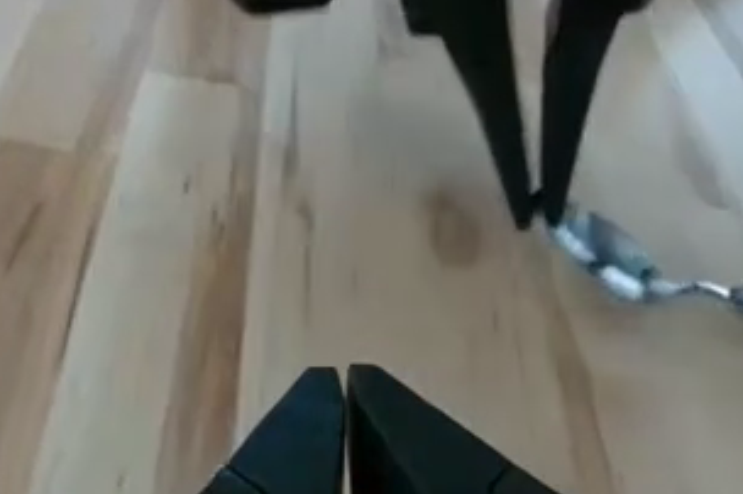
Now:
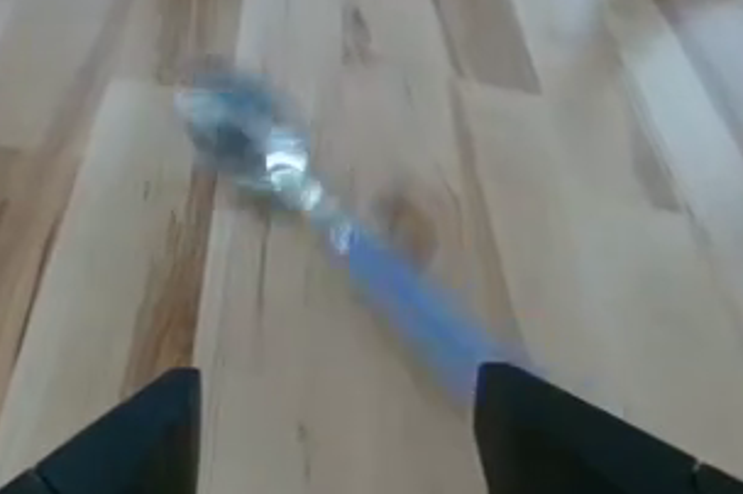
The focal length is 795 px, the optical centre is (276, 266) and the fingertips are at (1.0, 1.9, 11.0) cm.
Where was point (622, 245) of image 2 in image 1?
[672, 243]
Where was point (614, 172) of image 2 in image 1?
[657, 166]
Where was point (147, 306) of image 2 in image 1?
[192, 309]
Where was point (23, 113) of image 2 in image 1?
[55, 110]
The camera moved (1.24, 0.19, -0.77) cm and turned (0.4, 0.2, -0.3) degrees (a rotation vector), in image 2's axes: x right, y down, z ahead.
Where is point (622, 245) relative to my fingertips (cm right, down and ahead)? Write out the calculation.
Same point in image 1: (672, 243)
Lens distortion: small
With the camera's turn undone = (672, 243) rotated by (-0.4, -0.2, 0.3) degrees = (669, 251)
Disparity in x = 669 − 622 = 47 px
Pixels from centre = 669 − 276 = 393 px
Depth = (focal length × move right − pixels from centre × move ahead) / disparity = (795 × 1.24 − 393 × (-0.77)) / 47 = (985.8 − (-302.61)) / 47 = 1288.41 / 47 = 27.4 cm
Right of the camera = (x − centre x) × depth / focal length = (622 − 276) × 27.4 / 795 = 11.9 cm
Down from the camera = (y − centre y) × depth / focal length = (245 − 266) × 27.4 / 795 = -0.7 cm
Offset = (right, down, depth) − fingertips = (11.9, -0.7, 27.4) − (1.0, 1.9, 11.0) = (10.9, -2.6, 16.4) cm
Between the fingers? no
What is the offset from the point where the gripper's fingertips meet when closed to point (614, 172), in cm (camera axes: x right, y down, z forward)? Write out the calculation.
Same point in image 1: (657, 166)
Lens distortion: small
With the camera's turn undone = (657, 166) rotated by (-0.4, -0.2, 0.3) degrees = (654, 174)
Disparity in x = 654 − 614 = 40 px
Pixels from centre = 654 − 276 = 378 px
Depth = (focal length × move right − pixels from centre × move ahead) / disparity = (795 × 1.24 − 378 × (-0.77)) / 40 = (985.8 − (-291.06)) / 40 = 1276.86 / 40 = 31.9 cm
Right of the camera = (x − centre x) × depth / focal length = (614 − 276) × 31.9 / 795 = 13.6 cm
Down from the camera = (y − centre y) × depth / focal length = (172 − 266) × 31.9 / 795 = -3.8 cm
Offset = (right, down, depth) − fingertips = (13.6, -3.8, 31.9) − (1.0, 1.9, 11.0) = (12.6, -5.7, 20.9) cm
Between the fingers? no
